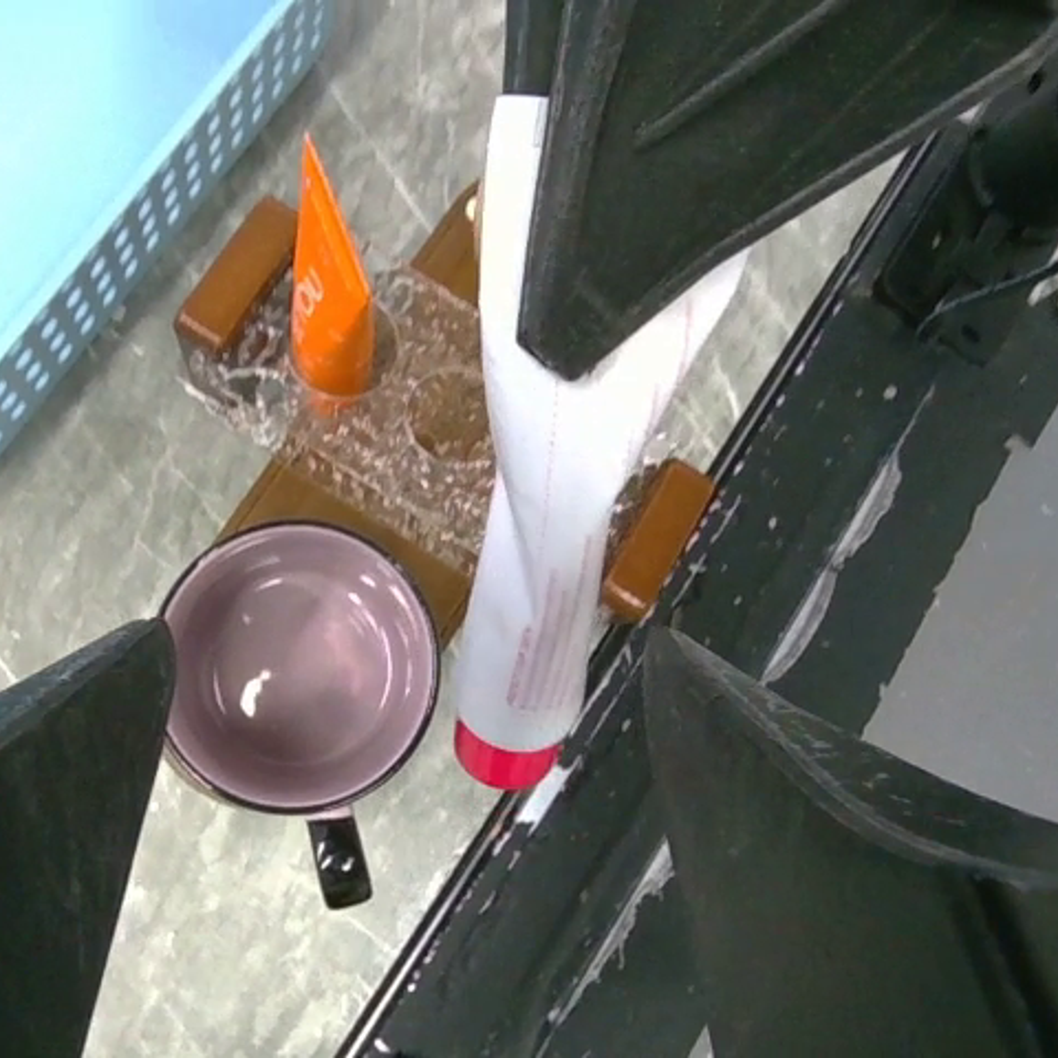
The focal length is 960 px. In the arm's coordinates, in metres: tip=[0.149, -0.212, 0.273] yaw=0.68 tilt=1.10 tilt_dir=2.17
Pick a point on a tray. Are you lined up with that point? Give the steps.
Tray: pixel (655, 541)
Where the gripper would land if lowered vertically: (329, 696)
Error right in the picture ≈ 0.107 m
Error up in the picture ≈ 0.053 m
Picture right, in the arm's axes = (cos(yaw), sin(yaw)) = (cos(0.68), sin(0.68)) = (0.778, 0.629)
Picture up, in the arm's axes = (-sin(yaw), cos(yaw)) = (-0.629, 0.778)
Move = error right × picture right + error up × picture up = 0.107 × (0.778, 0.629) + 0.053 × (-0.629, 0.778) = (0.050, 0.109) m
Goal = tip + move = (0.149, -0.212) + (0.050, 0.109) = (0.199, -0.103) m
Distance to move = √(0.050² + 0.109²) = 0.120 m
Lined up (within 0.02 m)? 0.120 ≥ 0.02, so no
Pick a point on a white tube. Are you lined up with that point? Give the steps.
White tube: pixel (549, 508)
Where the gripper would land if lowered vertically: (329, 696)
Error right in the picture ≈ 0.026 m
Error up in the picture ≈ 0.026 m
Picture right, in the arm's axes = (cos(yaw), sin(yaw)) = (cos(0.68), sin(0.68)) = (0.778, 0.629)
Picture up, in the arm's axes = (-sin(yaw), cos(yaw)) = (-0.629, 0.778)
Move = error right × picture right + error up × picture up = 0.026 × (0.778, 0.629) + 0.026 × (-0.629, 0.778) = (0.004, 0.037) m
Goal = tip + move = (0.149, -0.212) + (0.004, 0.037) = (0.153, -0.175) m
Distance to move = √(0.004² + 0.037²) = 0.037 m
Lined up (within 0.02 m)? 0.037 ≥ 0.02, so no
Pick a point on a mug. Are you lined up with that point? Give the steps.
Mug: pixel (296, 664)
Where the gripper would land if lowered vertically: (329, 696)
Error right in the picture ≈ -0.013 m
Error up in the picture ≈ 0.012 m
Picture right, in the arm's axes = (cos(yaw), sin(yaw)) = (cos(0.68), sin(0.68)) = (0.778, 0.629)
Picture up, in the arm's axes = (-sin(yaw), cos(yaw)) = (-0.629, 0.778)
Move = error right × picture right + error up × picture up = -0.013 × (0.778, 0.629) + 0.012 × (-0.629, 0.778) = (-0.018, 0.001) m
Goal = tip + move = (0.149, -0.212) + (-0.018, 0.001) = (0.131, -0.211) m
Distance to move = √((-0.018)² + 0.001²) = 0.018 m
Lined up (within 0.02 m)? 0.018 < 0.02, so yes
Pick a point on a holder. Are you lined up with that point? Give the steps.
Holder: pixel (439, 441)
Where the gripper would land if lowered vertically: (329, 696)
Error right in the picture ≈ 0.033 m
Error up in the picture ≈ 0.088 m
Picture right, in the arm's axes = (cos(yaw), sin(yaw)) = (cos(0.68), sin(0.68)) = (0.778, 0.629)
Picture up, in the arm's axes = (-sin(yaw), cos(yaw)) = (-0.629, 0.778)
Move = error right × picture right + error up × picture up = 0.033 × (0.778, 0.629) + 0.088 × (-0.629, 0.778) = (-0.030, 0.089) m
Goal = tip + move = (0.149, -0.212) + (-0.030, 0.089) = (0.119, -0.123) m
Distance to move = √((-0.030)² + 0.089²) = 0.094 m
Lined up (within 0.02 m)? 0.094 ≥ 0.02, so no
